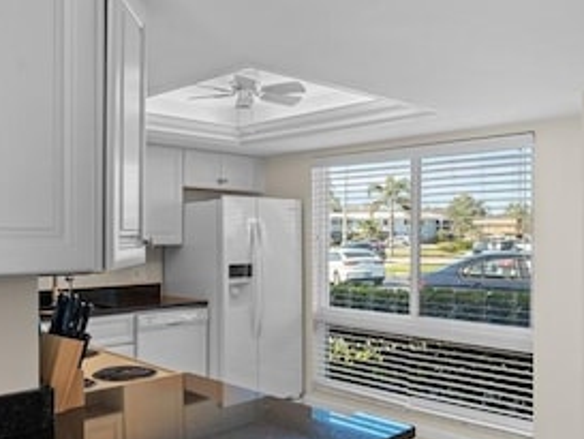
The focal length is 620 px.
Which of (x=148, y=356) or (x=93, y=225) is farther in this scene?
(x=148, y=356)

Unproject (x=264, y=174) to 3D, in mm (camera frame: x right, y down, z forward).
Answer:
(-253, -391, 5513)

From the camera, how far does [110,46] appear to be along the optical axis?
1.54 m

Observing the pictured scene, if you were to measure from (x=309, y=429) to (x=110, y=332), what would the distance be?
8.89 ft

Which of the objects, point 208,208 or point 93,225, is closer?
point 93,225

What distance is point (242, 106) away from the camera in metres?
3.92

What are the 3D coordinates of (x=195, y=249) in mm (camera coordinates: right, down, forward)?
(-751, 239, 4779)

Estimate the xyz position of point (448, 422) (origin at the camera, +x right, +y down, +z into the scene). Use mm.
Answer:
(1083, 1420, 4272)

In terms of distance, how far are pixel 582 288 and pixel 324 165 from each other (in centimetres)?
232

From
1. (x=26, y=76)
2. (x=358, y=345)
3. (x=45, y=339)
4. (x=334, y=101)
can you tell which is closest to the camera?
(x=26, y=76)

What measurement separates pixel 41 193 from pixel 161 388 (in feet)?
3.13

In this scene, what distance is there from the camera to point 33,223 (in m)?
1.38

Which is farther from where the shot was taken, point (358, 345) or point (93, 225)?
point (358, 345)

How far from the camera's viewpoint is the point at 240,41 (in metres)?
2.27

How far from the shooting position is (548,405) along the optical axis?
3.75 meters

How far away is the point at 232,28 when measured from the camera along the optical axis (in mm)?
2135

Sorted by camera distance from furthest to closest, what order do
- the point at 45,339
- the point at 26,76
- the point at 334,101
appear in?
the point at 334,101, the point at 45,339, the point at 26,76

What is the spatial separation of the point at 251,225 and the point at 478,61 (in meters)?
2.55

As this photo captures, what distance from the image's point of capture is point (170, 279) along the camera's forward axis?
4964 millimetres

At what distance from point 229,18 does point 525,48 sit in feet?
3.74

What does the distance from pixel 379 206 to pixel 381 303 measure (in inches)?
28.8

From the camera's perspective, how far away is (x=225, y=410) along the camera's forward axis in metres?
1.84

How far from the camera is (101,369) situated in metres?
2.47
